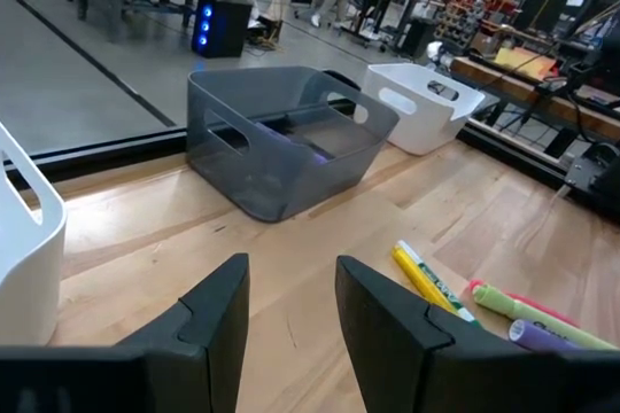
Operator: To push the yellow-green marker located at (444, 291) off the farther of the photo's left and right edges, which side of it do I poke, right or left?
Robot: Right
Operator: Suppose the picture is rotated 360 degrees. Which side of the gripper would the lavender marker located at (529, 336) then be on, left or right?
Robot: Right
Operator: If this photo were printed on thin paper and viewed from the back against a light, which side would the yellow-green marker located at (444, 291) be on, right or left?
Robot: Left
